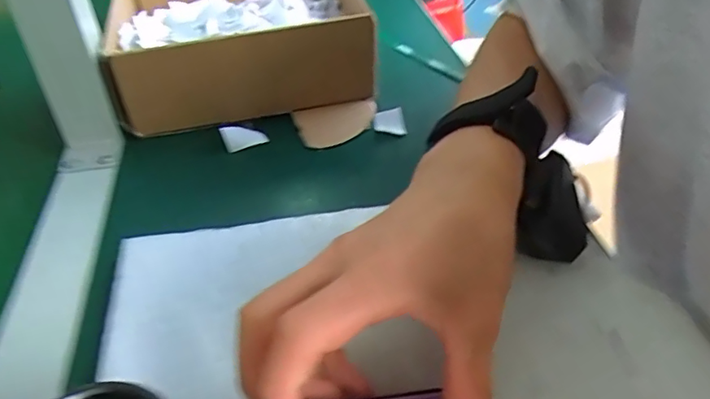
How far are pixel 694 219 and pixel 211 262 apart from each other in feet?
0.795

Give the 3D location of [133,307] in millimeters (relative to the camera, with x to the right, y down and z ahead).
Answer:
(-116, 56, 281)

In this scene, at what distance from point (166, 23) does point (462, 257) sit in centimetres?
34.7

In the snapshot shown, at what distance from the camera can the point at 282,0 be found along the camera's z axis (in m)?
0.520

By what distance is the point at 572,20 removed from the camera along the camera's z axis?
32.7 cm

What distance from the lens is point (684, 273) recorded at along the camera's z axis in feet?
0.932

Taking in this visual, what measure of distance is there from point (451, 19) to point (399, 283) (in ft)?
4.539

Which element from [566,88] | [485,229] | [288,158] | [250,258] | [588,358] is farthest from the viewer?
[288,158]

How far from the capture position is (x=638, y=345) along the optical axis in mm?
266

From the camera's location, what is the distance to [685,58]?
0.257m

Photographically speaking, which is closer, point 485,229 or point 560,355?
point 485,229

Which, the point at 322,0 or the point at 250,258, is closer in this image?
the point at 250,258

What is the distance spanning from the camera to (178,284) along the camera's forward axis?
0.294 metres

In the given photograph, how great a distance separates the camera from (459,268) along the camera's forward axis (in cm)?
21.7

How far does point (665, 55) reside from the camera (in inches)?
10.66

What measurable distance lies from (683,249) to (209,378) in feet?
0.780

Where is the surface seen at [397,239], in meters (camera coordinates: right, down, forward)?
(0.016, 0.015, 0.213)

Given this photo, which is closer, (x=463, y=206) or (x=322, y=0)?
(x=463, y=206)

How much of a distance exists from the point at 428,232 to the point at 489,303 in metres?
0.038

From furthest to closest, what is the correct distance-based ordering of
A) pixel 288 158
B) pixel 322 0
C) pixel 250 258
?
pixel 322 0
pixel 288 158
pixel 250 258

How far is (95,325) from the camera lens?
10.96 inches

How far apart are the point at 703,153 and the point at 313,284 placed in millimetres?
181

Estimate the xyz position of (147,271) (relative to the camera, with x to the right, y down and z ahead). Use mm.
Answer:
(-114, 39, 296)
